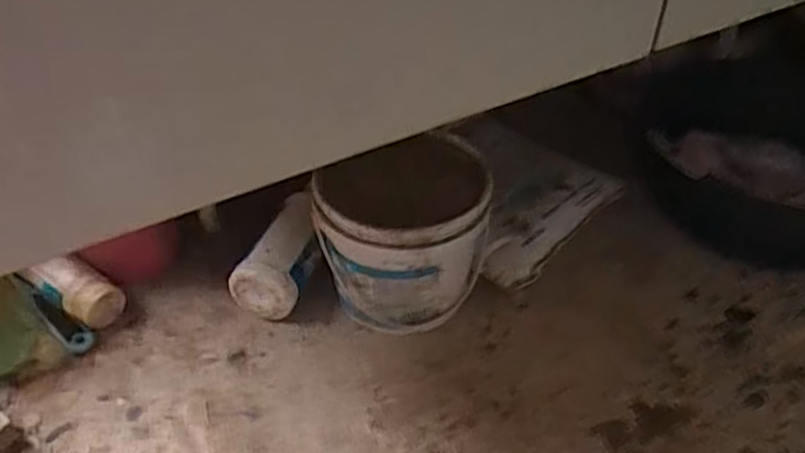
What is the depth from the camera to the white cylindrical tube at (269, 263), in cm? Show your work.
Edges: (309, 192), (232, 297)
True span across the line of sight ≈ 13.5 cm
Span in pixels = √((309 - 232)² + (297 - 192)²) = 130 px
Focal length ≈ 700 px
Distance = focal length × true span / span in pixels = 700 × 13.5 / 130 = 72.7 cm
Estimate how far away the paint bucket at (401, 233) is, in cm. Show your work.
Edges: (411, 137), (410, 333)
True span across the line of sight ≈ 19.0 cm
Span in pixels = √((411 - 410)² + (333 - 137)²) = 196 px
Distance = focal length × true span / span in pixels = 700 × 19.0 / 196 = 67.9 cm
